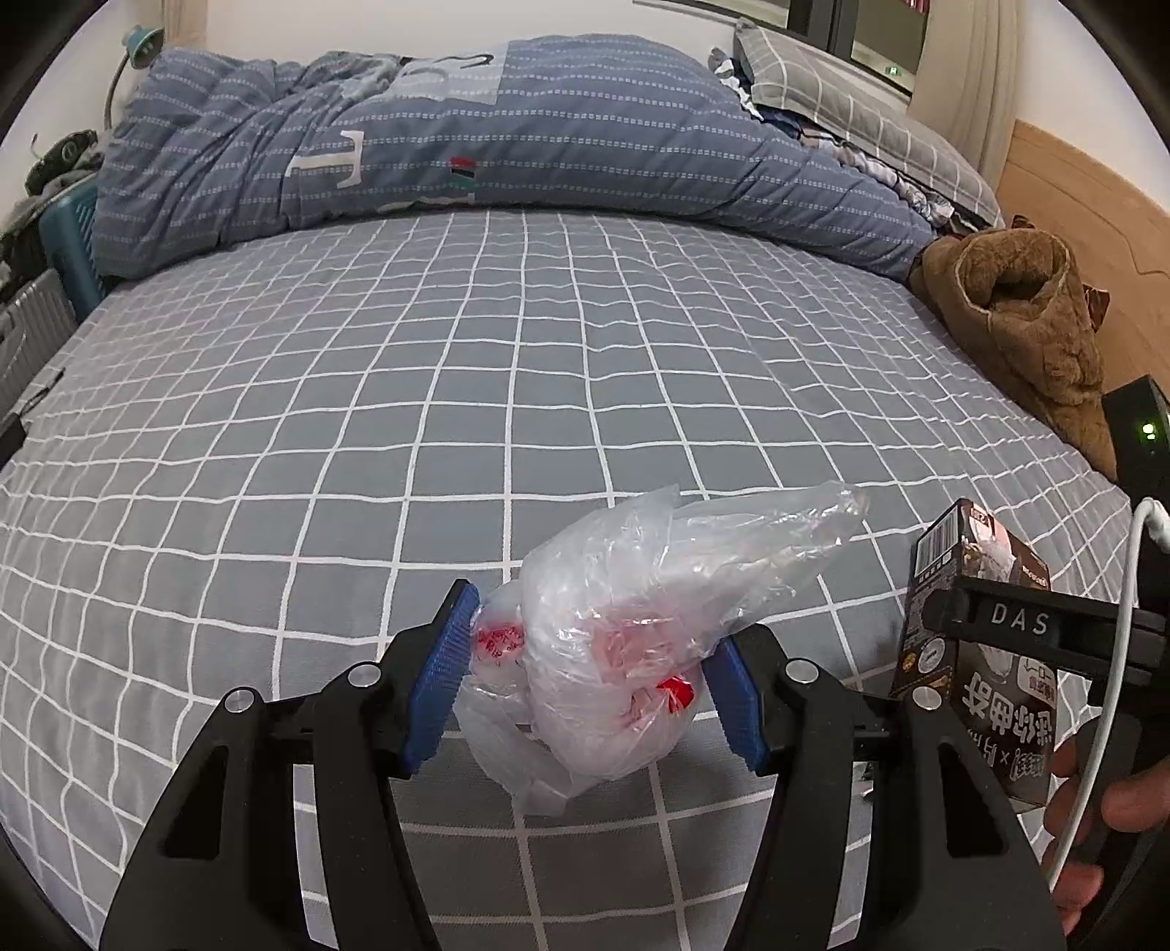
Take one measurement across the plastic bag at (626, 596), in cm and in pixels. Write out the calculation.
Physical span ≈ 3.8 cm
Opposite edges: (555, 536), (701, 659)
Apparent span = √((701 − 555)² + (659 − 536)²) = 191 px
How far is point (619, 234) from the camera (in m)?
0.515
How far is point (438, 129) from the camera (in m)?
0.426
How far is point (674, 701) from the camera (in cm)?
8.0
